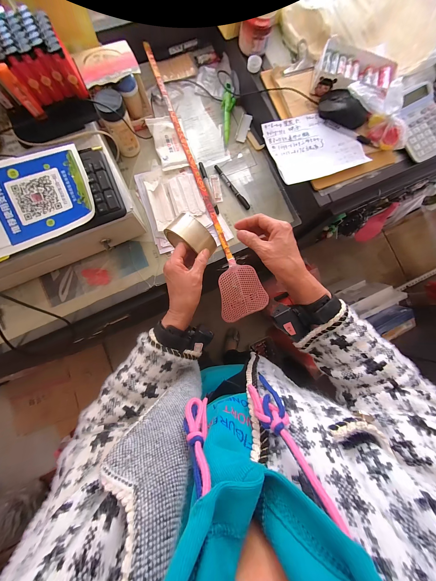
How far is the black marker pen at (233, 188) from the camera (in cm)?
49.8
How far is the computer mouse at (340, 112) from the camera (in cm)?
43.1
